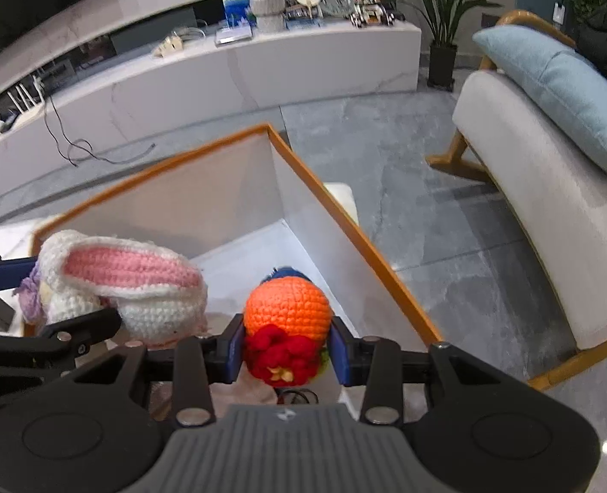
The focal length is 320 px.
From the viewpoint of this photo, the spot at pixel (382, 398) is 66 millimetres away.
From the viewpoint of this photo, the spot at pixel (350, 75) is 1168 millimetres away.
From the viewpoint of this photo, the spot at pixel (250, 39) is 1023 millimetres away.
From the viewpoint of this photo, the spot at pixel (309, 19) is 1043 millimetres away.
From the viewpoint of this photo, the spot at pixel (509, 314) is 642 millimetres away.
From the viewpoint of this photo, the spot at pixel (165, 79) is 1027 millimetres away.
